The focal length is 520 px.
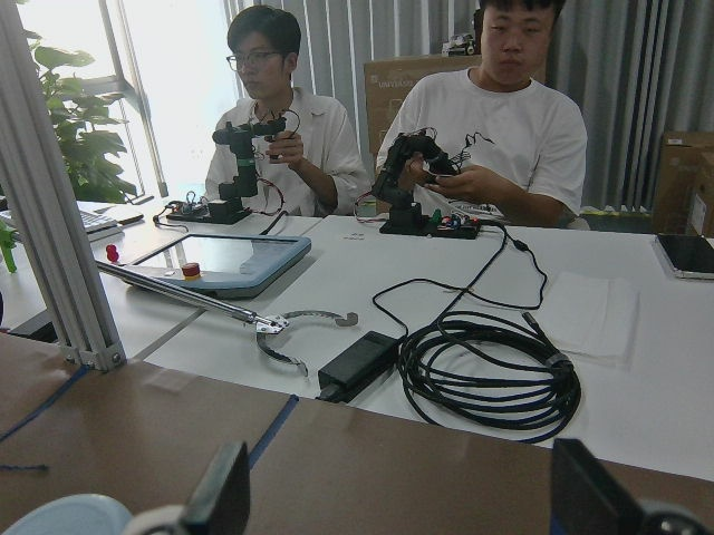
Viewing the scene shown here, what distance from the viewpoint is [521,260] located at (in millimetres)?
912

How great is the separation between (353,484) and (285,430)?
8.8 centimetres

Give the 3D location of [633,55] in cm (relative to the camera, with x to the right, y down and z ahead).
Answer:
(145.6, -113.1, 274.8)

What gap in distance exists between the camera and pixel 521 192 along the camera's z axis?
4.232 feet

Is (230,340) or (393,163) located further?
(393,163)

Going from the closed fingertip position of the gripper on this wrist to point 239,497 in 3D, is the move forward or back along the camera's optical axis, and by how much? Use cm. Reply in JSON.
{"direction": "back", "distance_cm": 2.6}

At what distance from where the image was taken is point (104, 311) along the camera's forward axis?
537mm

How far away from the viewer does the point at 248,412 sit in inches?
18.94

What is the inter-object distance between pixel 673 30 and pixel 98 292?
309.6cm

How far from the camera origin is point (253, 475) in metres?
0.414

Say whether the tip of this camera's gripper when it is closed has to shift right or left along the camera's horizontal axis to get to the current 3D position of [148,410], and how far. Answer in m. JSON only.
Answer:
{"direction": "left", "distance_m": 0.213}

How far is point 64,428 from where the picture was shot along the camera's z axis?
48.1 cm

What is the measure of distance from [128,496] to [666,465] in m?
0.475

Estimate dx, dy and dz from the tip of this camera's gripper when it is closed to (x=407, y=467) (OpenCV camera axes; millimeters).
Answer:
(26, 100, 249)

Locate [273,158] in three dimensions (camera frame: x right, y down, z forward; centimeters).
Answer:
(-21.6, -27.6, 131.5)

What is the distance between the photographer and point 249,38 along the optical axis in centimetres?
148.2

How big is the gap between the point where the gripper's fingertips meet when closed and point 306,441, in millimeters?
302

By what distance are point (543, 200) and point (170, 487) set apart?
114.5 cm

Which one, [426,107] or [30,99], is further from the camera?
[426,107]

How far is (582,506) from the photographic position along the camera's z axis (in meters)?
0.125

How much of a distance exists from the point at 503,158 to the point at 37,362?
3.744ft

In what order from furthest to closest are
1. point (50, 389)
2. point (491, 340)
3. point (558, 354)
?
1. point (491, 340)
2. point (558, 354)
3. point (50, 389)

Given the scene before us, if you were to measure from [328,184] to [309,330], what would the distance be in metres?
0.784

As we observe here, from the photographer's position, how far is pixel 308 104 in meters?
1.555

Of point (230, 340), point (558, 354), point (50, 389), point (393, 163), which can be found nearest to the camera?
point (50, 389)

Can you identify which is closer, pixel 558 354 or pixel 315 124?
pixel 558 354

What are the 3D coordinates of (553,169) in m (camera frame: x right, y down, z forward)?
(0.502, -0.252, 1.340)
